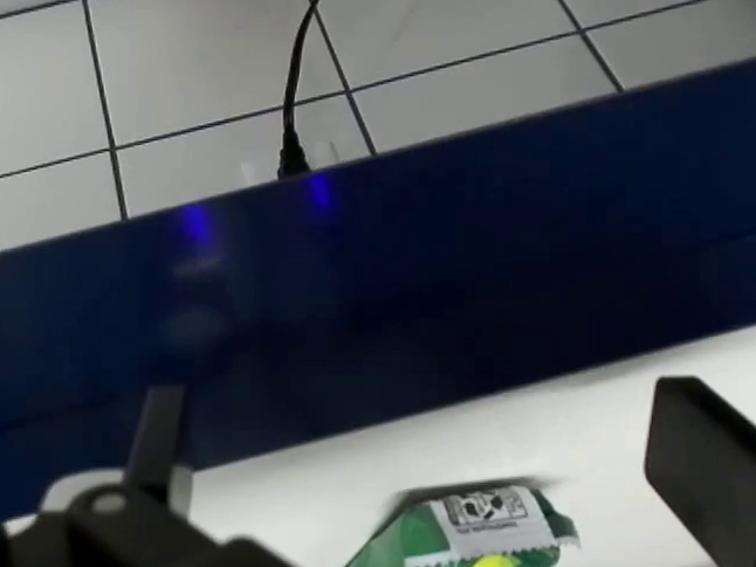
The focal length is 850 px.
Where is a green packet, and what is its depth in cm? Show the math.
Position in the image: (471, 539)
Edges: (356, 555), (576, 532)
Size in pixels = sqrt((576 - 356)^2 + (555 - 532)^2) = 221 px
Actual size ≈ 5.9 cm
Distance from the camera = focal length * actual size / size in pixels = 850 * 5.9 / 221 = 22.7 cm
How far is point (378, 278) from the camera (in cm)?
19.9
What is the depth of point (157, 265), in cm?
20.7
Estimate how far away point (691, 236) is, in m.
0.196
